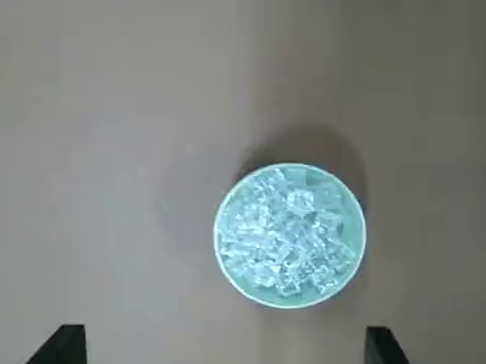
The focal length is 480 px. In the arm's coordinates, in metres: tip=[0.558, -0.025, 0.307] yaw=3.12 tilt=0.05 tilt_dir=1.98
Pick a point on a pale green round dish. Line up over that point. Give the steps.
Pale green round dish: at (351, 233)
Where the gripper would land: (242, 185)
Offset right in the picture ≈ 0.098 m
Offset up in the picture ≈ -0.046 m
Picture right, in the arm's axes = (cos(yaw), sin(yaw)) = (cos(3.12), sin(3.12)) = (-1.000, 0.022)
Picture up, in the arm's axes = (-sin(yaw), cos(yaw)) = (-0.022, -1.000)
Move = offset right × picture right + offset up × picture up = 0.098 × (-1.000, 0.022) + (-0.046) × (-0.022, -1.000) = (-0.097, 0.048) m
Target = tip + move = (0.558, -0.025) + (-0.097, 0.048) = (0.461, 0.023) m
Length of the move = √((-0.097)² + 0.048²) = 0.108 m
Lined up to begin with (within 0.02 m)? 0.108 ≥ 0.02, so no
